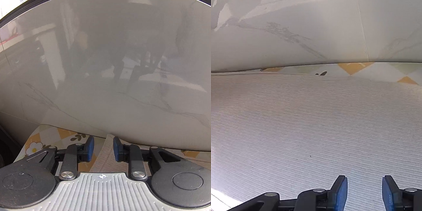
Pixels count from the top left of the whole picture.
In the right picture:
Input: Are the camera and point (234, 24) separated by more than 20 cm? (yes/no)
Output: yes
Input: Could you estimate how far point (278, 21) is from the camera? [cm]
Output: 27.3 cm
Input: Let me check the distance from point (278, 21) to point (228, 105). [cm]
Output: 14.5 cm
Input: Depth-wise, how much farther is point (360, 88) than point (299, 179)? [cm]
Output: 5.5 cm
Input: How much distance separates the camera from point (228, 105)? [cm]
Output: 32.1 cm
